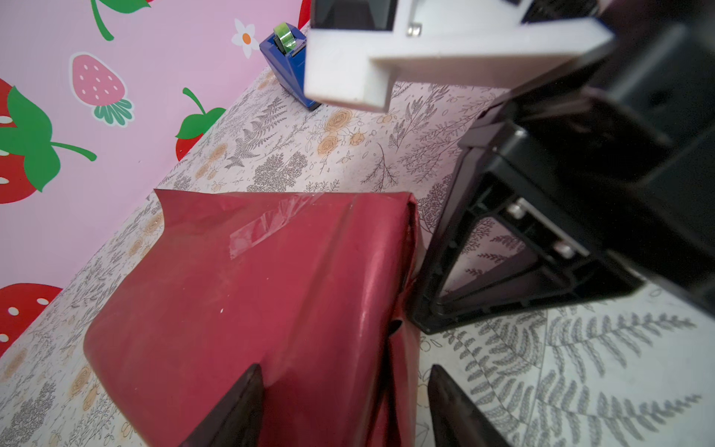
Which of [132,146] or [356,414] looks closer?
[356,414]

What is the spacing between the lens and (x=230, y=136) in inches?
17.62

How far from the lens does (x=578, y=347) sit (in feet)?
0.401

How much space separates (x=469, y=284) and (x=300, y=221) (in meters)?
0.091

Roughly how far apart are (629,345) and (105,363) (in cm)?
27.7

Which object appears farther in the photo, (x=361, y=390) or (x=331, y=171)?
(x=331, y=171)

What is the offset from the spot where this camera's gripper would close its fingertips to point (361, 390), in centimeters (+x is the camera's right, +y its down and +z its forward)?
(0.6, -0.3, -1.1)

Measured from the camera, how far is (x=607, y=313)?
124 mm

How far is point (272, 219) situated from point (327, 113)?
0.245 meters

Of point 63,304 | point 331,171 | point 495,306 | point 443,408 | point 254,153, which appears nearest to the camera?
point 443,408

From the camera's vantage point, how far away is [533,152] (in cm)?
7.5

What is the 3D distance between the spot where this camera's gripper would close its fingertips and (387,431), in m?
0.023

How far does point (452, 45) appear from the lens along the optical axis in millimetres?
73

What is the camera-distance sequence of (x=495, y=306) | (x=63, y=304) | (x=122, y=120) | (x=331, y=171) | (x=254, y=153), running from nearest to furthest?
1. (x=495, y=306)
2. (x=331, y=171)
3. (x=254, y=153)
4. (x=63, y=304)
5. (x=122, y=120)

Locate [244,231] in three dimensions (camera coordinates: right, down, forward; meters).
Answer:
(-0.062, -0.002, 0.151)

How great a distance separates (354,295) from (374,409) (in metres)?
0.038

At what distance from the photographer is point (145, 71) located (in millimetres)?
451

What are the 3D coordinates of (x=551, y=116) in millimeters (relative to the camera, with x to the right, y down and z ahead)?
(58, -31, 71)

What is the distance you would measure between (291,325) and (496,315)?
0.288 feet

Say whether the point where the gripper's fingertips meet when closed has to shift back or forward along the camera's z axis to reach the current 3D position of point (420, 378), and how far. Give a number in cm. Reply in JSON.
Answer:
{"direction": "forward", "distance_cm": 4.9}

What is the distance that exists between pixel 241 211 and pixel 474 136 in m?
0.138

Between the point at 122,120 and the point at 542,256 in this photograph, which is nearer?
the point at 542,256

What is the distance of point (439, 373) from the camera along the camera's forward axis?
0.281 feet

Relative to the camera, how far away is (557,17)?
80 millimetres

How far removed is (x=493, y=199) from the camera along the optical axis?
0.280 feet

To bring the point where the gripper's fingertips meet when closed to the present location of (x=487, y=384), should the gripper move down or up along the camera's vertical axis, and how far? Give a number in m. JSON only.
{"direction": "down", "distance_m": 0.022}

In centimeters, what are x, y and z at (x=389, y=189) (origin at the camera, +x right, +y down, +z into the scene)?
(3.8, -3.8, 22.5)
